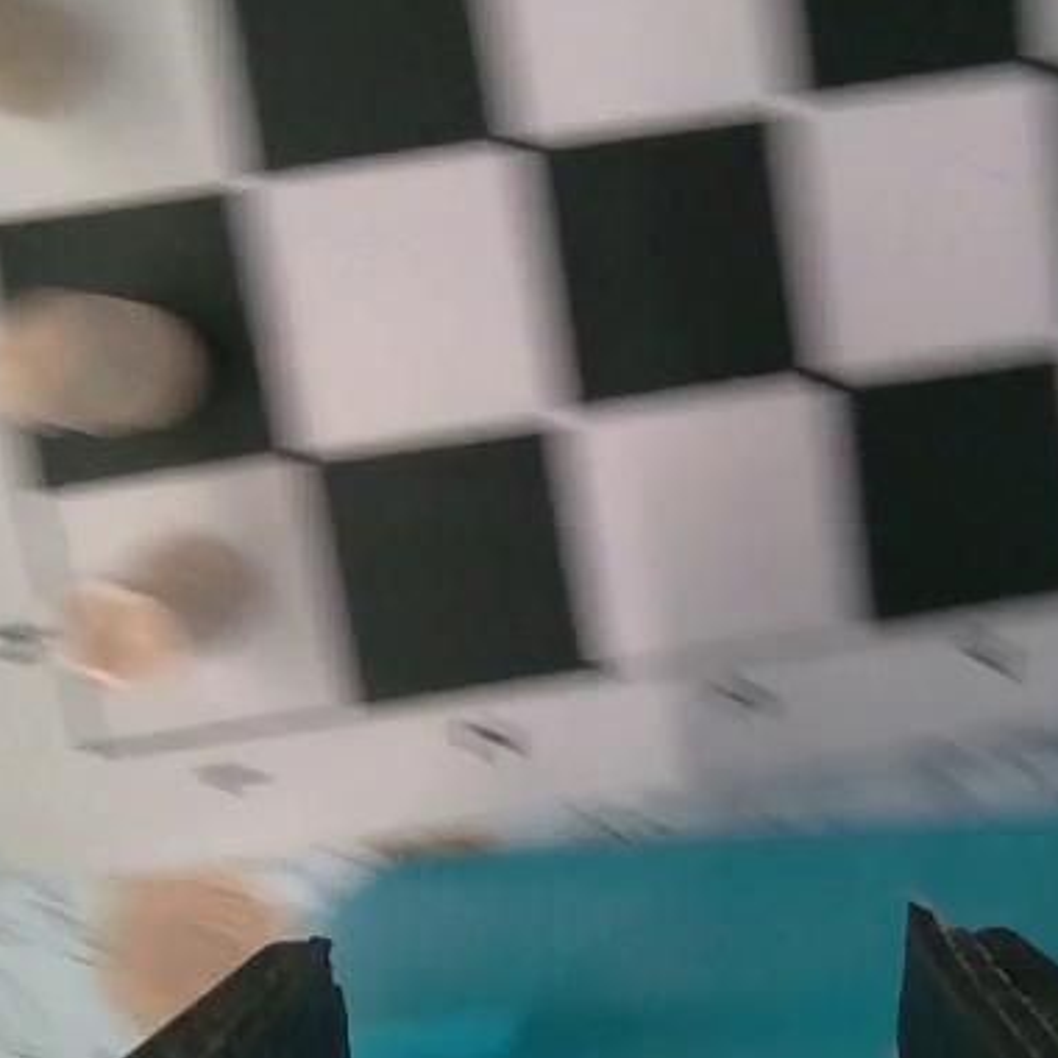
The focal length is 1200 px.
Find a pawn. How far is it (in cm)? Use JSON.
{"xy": [93, 360], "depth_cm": 13.0}
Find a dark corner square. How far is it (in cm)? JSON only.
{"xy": [444, 510], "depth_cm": 16.7}
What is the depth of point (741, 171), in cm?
16.1
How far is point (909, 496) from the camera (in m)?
0.170
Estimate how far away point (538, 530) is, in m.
0.168
